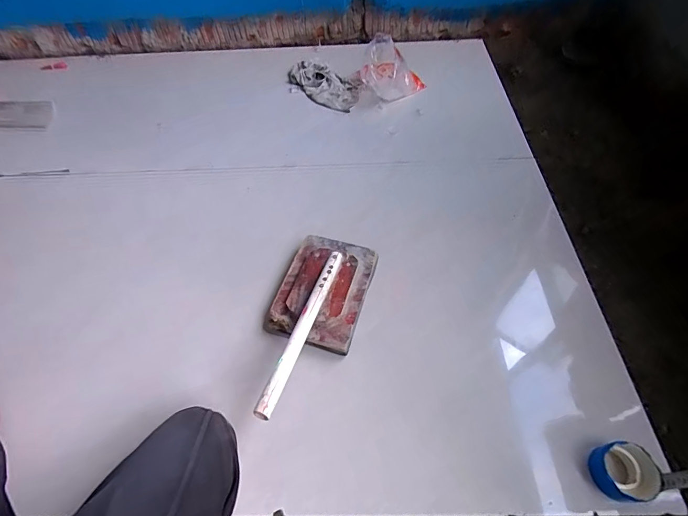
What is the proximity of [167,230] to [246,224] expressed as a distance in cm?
21.1

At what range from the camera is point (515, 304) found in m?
0.708

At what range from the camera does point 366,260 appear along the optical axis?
0.747 metres

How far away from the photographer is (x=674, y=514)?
0.529 m

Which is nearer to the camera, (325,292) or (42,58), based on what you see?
(325,292)

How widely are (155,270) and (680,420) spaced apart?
1094 millimetres

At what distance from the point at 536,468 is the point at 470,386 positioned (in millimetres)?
145

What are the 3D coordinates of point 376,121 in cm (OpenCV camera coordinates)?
(9.2, -38.6, 105.5)

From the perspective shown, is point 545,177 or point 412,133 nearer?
point 545,177

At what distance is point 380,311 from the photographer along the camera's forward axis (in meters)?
0.740

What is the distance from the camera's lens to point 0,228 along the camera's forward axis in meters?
0.937

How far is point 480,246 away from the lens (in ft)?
2.583

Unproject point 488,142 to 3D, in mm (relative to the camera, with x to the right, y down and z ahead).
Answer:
(385, -306, 987)

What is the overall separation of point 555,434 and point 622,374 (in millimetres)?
175

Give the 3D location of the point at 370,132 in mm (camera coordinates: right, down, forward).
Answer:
(74, -351, 1037)

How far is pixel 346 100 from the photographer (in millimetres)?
1135

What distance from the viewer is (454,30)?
4.317ft

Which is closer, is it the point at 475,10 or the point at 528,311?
the point at 528,311

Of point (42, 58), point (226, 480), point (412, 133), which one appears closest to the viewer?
point (226, 480)

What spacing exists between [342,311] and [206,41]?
45.43 inches

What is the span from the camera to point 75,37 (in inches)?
47.98

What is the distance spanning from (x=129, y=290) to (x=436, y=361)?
0.749 meters

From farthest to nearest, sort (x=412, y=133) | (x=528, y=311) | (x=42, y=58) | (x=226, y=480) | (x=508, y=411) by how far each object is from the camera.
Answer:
1. (x=42, y=58)
2. (x=412, y=133)
3. (x=528, y=311)
4. (x=508, y=411)
5. (x=226, y=480)
